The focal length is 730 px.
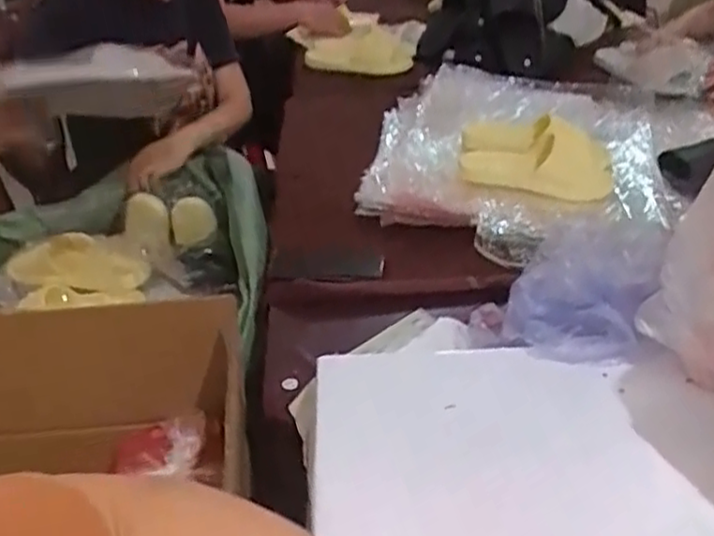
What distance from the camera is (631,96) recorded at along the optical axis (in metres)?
1.46

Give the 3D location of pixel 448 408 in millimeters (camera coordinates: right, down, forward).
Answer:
(89, 137, 714)

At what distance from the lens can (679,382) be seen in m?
0.74

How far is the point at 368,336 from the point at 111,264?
47.0 cm

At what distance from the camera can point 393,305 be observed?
0.96 meters

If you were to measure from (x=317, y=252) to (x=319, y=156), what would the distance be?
0.836 ft

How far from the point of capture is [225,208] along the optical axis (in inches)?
54.45

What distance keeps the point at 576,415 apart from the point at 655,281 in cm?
15.6

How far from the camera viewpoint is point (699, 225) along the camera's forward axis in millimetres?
658

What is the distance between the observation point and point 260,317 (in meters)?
1.05

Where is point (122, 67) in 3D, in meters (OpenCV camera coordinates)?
(-0.326, -0.278, 1.014)

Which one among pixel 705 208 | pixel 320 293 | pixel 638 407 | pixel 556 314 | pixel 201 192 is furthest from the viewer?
pixel 201 192

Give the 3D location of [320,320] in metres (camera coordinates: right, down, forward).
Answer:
(-0.046, 0.066, 0.932)

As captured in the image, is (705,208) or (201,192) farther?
(201,192)

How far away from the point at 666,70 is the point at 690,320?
1133mm

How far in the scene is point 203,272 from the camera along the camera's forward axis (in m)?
1.25

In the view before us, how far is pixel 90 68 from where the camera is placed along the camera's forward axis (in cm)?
102.7

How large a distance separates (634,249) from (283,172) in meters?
0.75

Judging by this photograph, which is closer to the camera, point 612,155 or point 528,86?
point 612,155

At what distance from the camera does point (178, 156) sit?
1.37m

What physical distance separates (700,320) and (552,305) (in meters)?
0.17

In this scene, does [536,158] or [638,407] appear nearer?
[638,407]

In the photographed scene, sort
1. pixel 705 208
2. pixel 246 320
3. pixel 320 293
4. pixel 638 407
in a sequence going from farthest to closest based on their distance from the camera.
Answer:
pixel 246 320 → pixel 320 293 → pixel 638 407 → pixel 705 208
